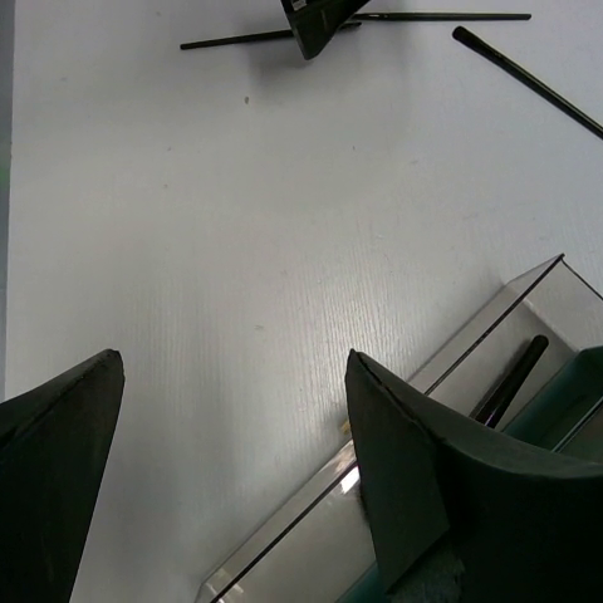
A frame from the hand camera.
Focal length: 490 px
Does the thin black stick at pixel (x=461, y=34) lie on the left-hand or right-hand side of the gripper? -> right
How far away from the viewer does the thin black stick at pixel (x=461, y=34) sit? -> approx. 42.9 cm
